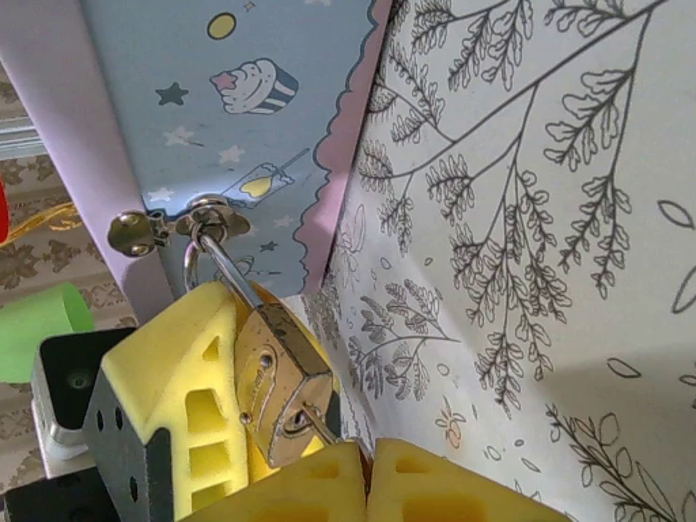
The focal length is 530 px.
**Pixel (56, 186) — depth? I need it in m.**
0.777 m.

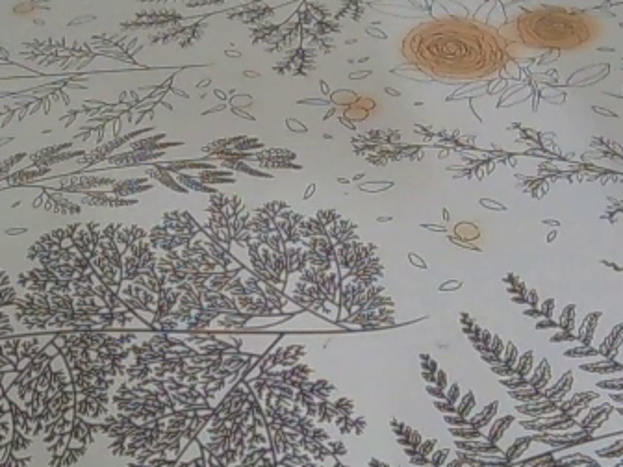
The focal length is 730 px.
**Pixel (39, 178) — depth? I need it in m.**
0.235 m.

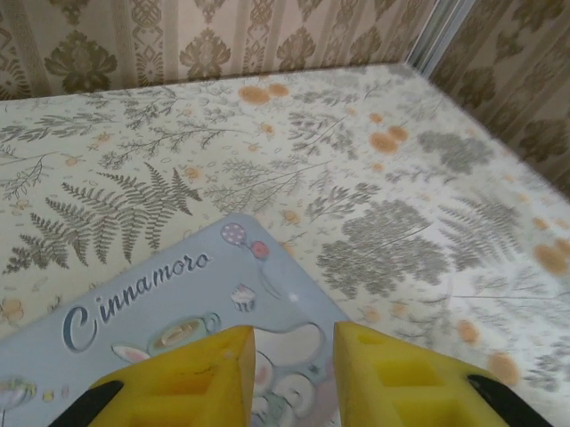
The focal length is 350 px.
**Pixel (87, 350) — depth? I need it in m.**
0.163 m.

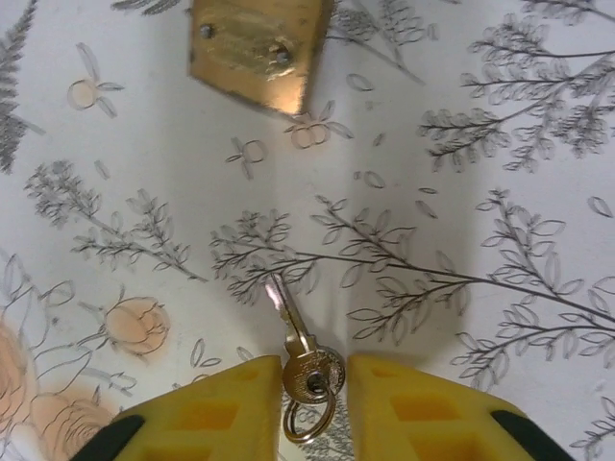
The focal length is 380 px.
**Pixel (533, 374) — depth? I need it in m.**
0.086 m.

